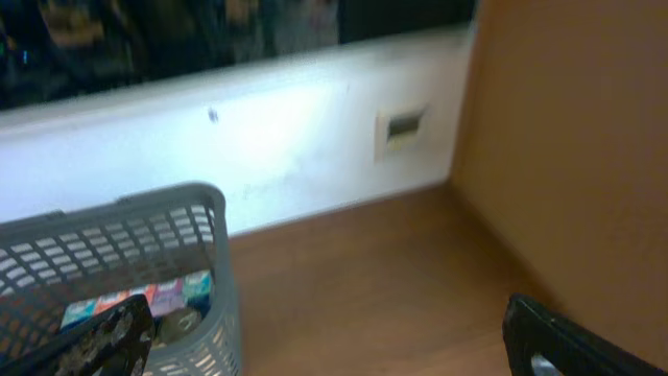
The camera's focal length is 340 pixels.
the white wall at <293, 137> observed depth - 0.73 metres
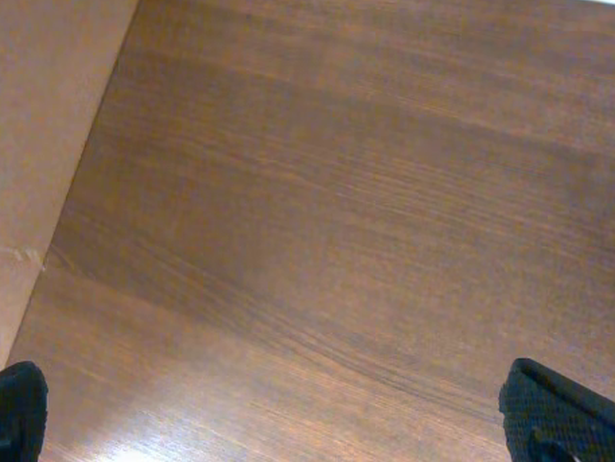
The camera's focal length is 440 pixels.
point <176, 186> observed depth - 0.48 metres
